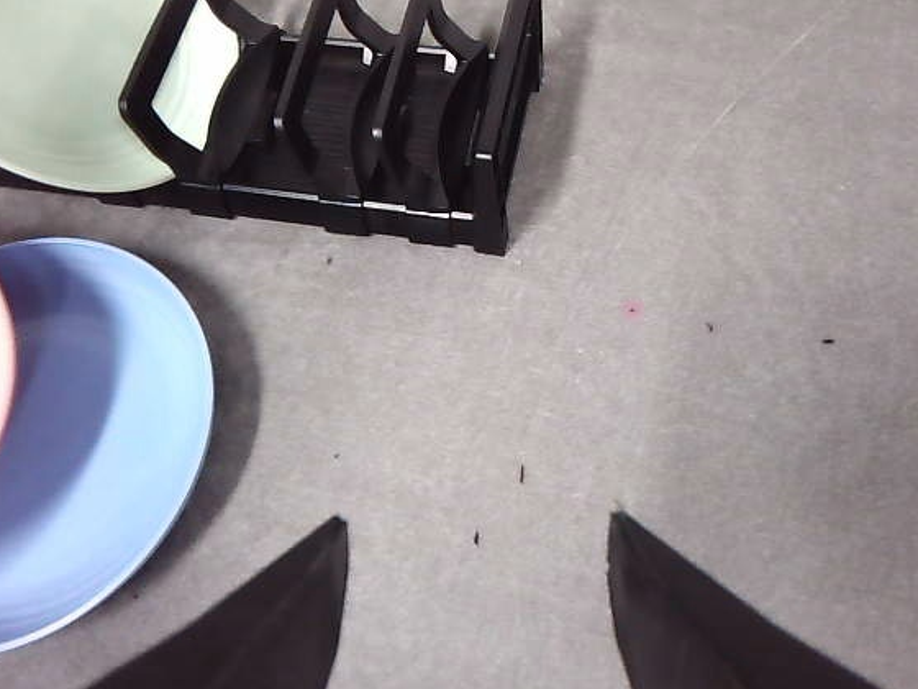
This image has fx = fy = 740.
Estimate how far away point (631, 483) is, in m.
0.331
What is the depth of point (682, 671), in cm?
8.6
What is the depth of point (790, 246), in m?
0.366
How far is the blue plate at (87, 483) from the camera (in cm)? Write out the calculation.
Physical size ≈ 17.6 cm
Edges: (48, 633), (113, 248)
Apparent size = √((113 − 48)² + (633 − 248)²) = 390 px
Distance = focal length × physical size / apparent size = 740 × 17.6 / 390 = 33.4 cm
